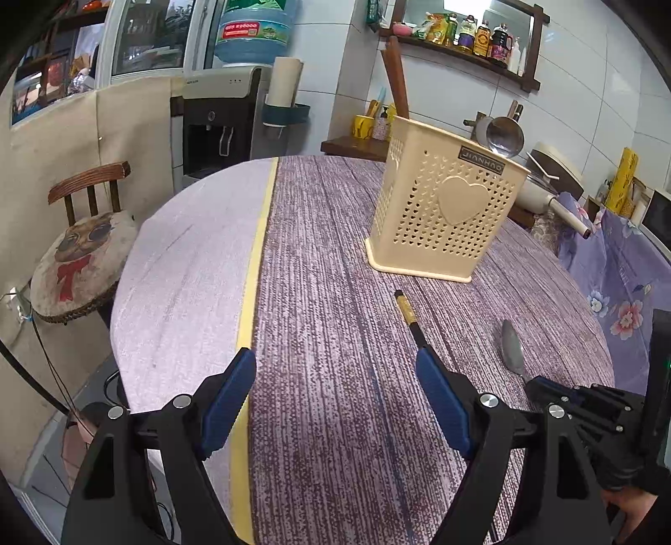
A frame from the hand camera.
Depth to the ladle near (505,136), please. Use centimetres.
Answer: 20.3 centimetres
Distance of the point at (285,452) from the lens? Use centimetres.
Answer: 12.0 centimetres
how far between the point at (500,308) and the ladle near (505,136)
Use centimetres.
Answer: 19.7 centimetres
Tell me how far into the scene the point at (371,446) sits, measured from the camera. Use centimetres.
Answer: 13.1 centimetres
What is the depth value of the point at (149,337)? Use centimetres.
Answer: 15.3 centimetres
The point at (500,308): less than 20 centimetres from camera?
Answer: no
